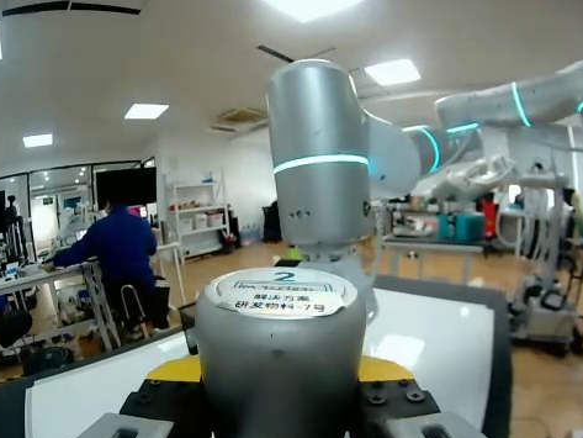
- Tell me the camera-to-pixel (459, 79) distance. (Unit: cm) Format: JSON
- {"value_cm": 272}
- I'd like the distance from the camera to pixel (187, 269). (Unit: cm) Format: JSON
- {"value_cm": 403}
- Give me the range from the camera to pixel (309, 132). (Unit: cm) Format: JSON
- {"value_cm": 23}
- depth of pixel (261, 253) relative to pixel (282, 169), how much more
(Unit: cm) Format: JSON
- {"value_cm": 471}
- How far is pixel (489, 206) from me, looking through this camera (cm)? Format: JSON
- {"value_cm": 320}
